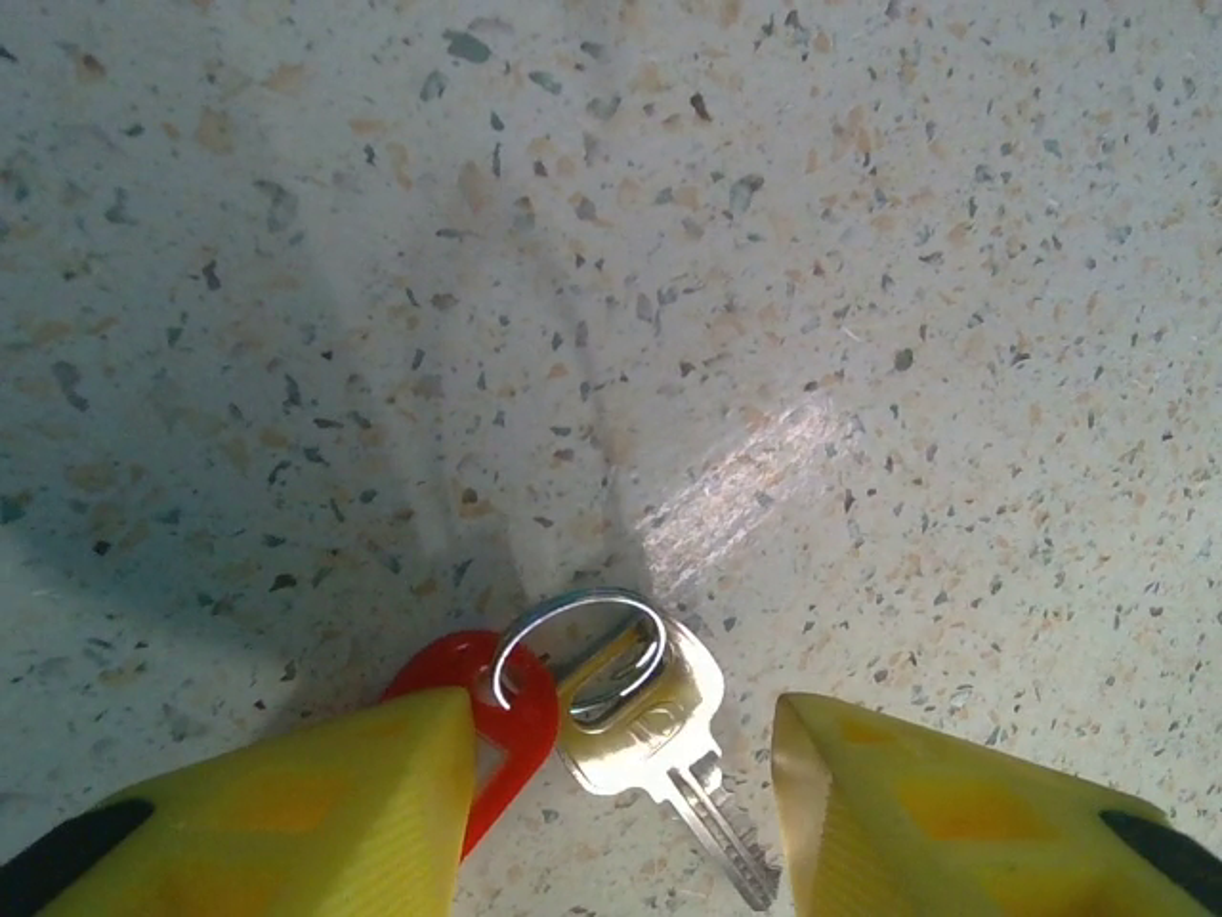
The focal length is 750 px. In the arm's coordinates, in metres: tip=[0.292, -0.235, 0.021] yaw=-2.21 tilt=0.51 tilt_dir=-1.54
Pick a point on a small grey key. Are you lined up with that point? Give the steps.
Small grey key: pixel (652, 744)
Going straight down, the gripper lands at: (597, 701)
Gap right in the image ≈ 0.008 m
Gap up in the image ≈ -0.008 m
Image right, in the arm's axes = (cos(yaw), sin(yaw)) = (cos(-2.21), sin(-2.21)) = (-0.597, -0.803)
Image up, in the arm's axes = (-sin(yaw), cos(yaw)) = (0.803, -0.597)
Move = gap right × image right + gap up × image up = 0.008 × (-0.597, -0.803) + (-0.008) × (0.803, -0.597) = (-0.011, -0.002) m
New position = tip + move = (0.292, -0.235) + (-0.011, -0.002) = (0.281, -0.237) m
Distance to move = √((-0.011)² + (-0.002)²) = 0.011 m
Lined up (within 0.02 m)? 0.011 < 0.02, so yes
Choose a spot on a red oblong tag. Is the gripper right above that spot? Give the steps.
Red oblong tag: pixel (455, 660)
Going straight down, the gripper lands at: (597, 701)
Gap right in the image ≈ -0.019 m
Gap up in the image ≈ 0.010 m
Image right, in the arm's axes = (cos(yaw), sin(yaw)) = (cos(-2.21), sin(-2.21)) = (-0.597, -0.803)
Image up, in the arm's axes = (-sin(yaw), cos(yaw)) = (0.803, -0.597)
Move = gap right × image right + gap up × image up = -0.019 × (-0.597, -0.803) + 0.010 × (0.803, -0.597) = (0.019, 0.009) m
New position = tip + move = (0.292, -0.235) + (0.019, 0.009) = (0.311, -0.226) m
Distance to move = √(0.019² + 0.009²) = 0.021 m
Lined up (within 0.02 m)? 0.021 ≥ 0.02, so no
